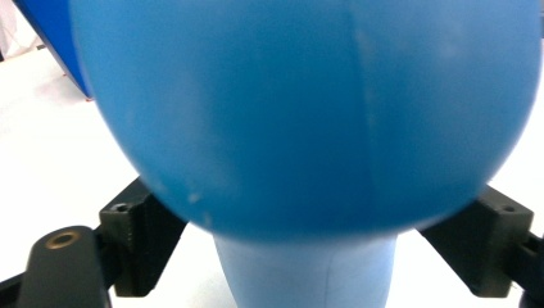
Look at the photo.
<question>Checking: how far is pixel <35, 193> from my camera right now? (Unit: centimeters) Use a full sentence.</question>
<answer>In camera coordinates, pixel <35, 193> has a depth of 22.0 centimetres.</answer>
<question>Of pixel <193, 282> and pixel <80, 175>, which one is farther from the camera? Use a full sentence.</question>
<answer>Of the two, pixel <80, 175> and pixel <193, 282>, the farther is pixel <80, 175>.</answer>
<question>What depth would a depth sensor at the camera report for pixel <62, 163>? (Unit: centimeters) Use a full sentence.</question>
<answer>Seen from the camera, pixel <62, 163> lies at a depth of 24.1 centimetres.</answer>
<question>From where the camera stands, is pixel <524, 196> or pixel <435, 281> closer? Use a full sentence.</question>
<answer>When pixel <524, 196> and pixel <435, 281> are compared by distance to the camera, the closer is pixel <435, 281>.</answer>
